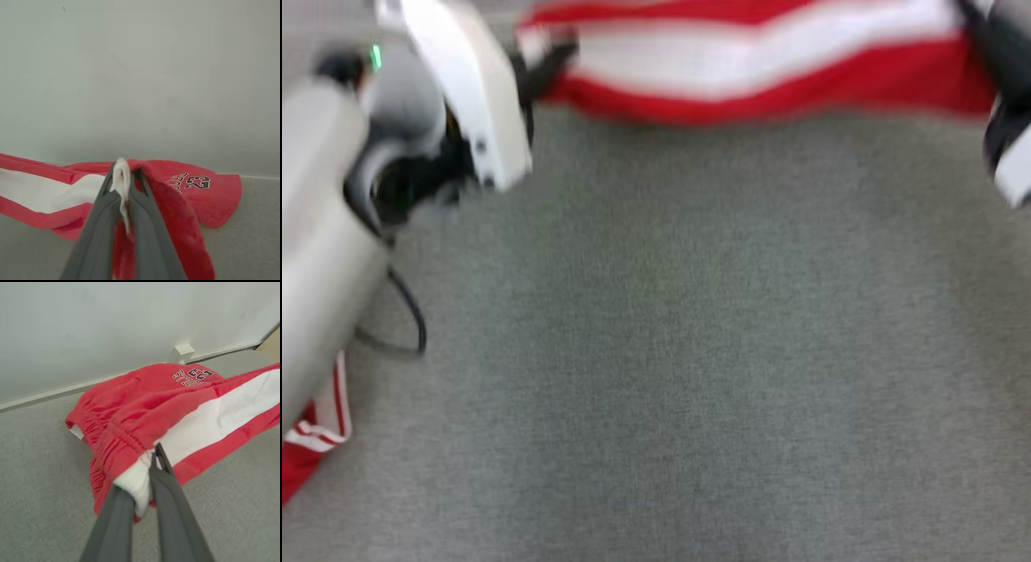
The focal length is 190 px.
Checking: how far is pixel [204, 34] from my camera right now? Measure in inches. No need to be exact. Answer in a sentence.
The scene depth at pixel [204, 34] is 13 inches.

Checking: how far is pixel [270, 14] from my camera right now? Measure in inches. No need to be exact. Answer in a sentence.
The scene depth at pixel [270, 14] is 11 inches.

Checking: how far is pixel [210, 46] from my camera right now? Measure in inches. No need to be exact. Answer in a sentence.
The scene depth at pixel [210, 46] is 13 inches.

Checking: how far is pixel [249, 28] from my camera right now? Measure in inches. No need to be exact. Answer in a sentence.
The scene depth at pixel [249, 28] is 12 inches.

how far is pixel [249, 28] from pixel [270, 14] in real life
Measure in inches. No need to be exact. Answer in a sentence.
Taking depth into account, pixel [270, 14] and pixel [249, 28] are 1 inch apart.

